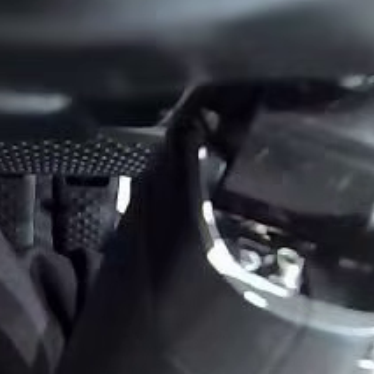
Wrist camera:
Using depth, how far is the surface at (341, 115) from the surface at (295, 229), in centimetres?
My estimate is 1.5 centimetres.
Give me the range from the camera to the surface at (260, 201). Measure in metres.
It's about 0.072 metres away.
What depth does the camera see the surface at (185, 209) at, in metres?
0.066 metres or so.
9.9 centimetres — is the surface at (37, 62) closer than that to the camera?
Yes
